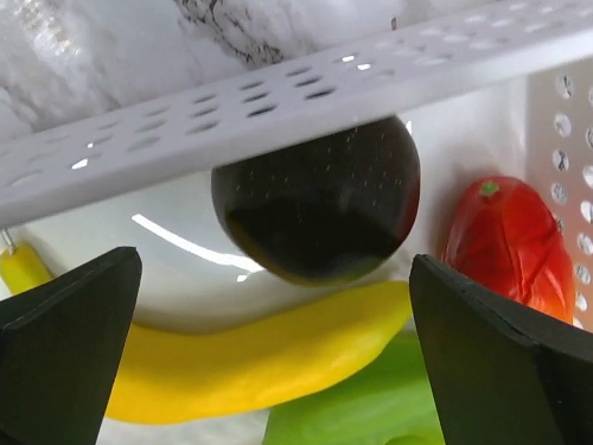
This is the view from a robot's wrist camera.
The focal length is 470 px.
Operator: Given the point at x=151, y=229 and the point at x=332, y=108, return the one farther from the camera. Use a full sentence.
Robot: Given the point at x=151, y=229 and the point at x=332, y=108, the farther one from the lens is the point at x=151, y=229.
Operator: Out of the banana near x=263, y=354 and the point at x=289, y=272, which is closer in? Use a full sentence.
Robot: Of the banana near x=263, y=354 and the point at x=289, y=272, the one in front from the camera's view is the point at x=289, y=272.
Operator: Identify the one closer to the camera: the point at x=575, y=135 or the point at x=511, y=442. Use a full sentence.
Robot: Comparing the point at x=575, y=135 and the point at x=511, y=442, the smaller distance from the camera belongs to the point at x=511, y=442.
